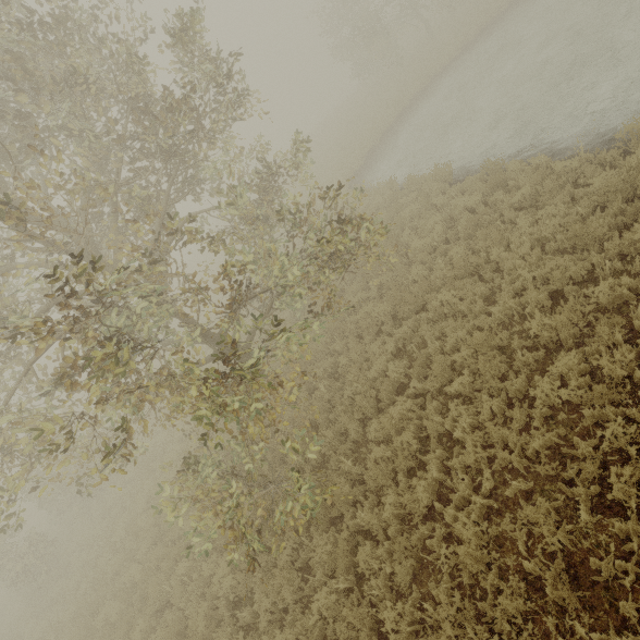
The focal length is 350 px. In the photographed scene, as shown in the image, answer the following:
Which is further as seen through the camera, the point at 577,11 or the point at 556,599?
the point at 577,11

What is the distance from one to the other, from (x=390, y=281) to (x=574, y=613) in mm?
8403

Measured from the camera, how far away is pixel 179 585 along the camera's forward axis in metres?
9.60

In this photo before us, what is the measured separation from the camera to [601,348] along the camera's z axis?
5394 mm

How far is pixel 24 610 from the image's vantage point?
15.6 meters

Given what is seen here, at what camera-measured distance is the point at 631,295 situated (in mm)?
5891

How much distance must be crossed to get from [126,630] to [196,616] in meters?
3.62

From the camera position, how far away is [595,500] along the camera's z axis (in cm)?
483

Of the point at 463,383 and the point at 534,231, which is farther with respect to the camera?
the point at 534,231

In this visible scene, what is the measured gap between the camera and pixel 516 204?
30.0ft

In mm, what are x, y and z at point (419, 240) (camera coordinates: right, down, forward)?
(3163, -2540, 10919)

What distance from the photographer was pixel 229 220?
9.97 m

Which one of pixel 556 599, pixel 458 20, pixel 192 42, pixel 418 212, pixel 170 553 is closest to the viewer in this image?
pixel 556 599

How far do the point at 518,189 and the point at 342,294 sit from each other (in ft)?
20.9

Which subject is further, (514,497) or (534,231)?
(534,231)

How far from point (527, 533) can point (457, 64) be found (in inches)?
959

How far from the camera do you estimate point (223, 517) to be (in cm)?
589

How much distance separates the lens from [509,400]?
6.49 m

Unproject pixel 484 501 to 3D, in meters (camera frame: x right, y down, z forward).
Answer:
(2.62, 2.86, 5.55)

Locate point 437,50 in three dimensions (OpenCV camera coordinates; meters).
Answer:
(8.37, -19.23, 24.30)

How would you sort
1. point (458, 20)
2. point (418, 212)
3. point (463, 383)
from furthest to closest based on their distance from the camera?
point (458, 20) → point (418, 212) → point (463, 383)

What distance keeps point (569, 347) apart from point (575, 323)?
1.73 ft

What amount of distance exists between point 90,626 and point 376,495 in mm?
10847
